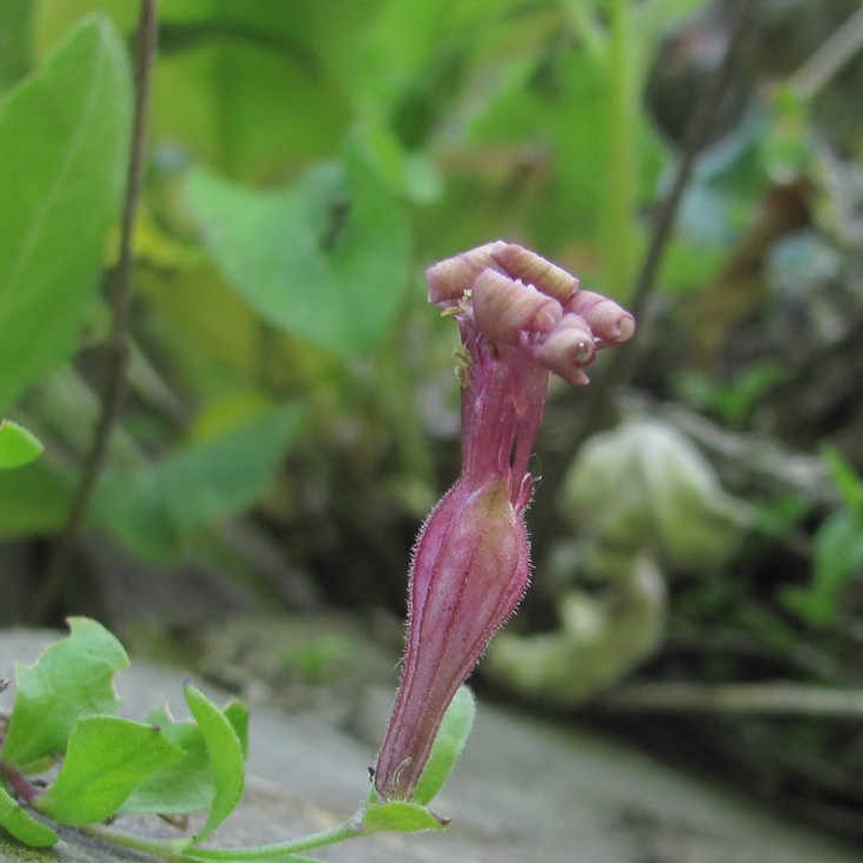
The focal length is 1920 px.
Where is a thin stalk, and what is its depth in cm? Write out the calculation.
Position in the image: (228, 854)
Edges: (82, 830), (361, 834)
Size in the image = sqrt((361 - 82)^2 + (834 - 830)^2) = 279 px
True size: about 1.5 cm
Distance = focal length * true size / size in the image = 1920 * 1.5 / 279 = 10.3 cm
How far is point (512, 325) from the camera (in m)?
0.096
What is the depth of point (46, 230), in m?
0.148
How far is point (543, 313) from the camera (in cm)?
9.6
